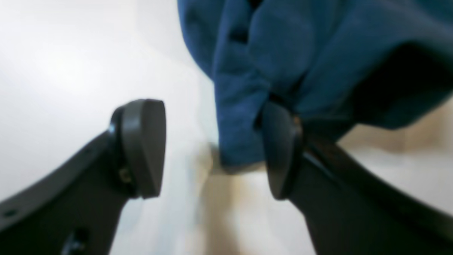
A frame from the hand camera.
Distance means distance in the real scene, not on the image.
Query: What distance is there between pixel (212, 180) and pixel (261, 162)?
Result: Somewhere around 3.5 cm.
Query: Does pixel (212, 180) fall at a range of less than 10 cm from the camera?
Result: no
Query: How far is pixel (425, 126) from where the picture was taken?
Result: About 18.2 cm.
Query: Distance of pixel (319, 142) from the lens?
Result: It's 8.4 cm away.
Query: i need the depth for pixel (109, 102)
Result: That's 14.6 cm.
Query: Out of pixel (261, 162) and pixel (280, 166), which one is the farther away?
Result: Pixel (261, 162), by depth.
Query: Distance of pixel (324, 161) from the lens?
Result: It's 7.4 cm away.
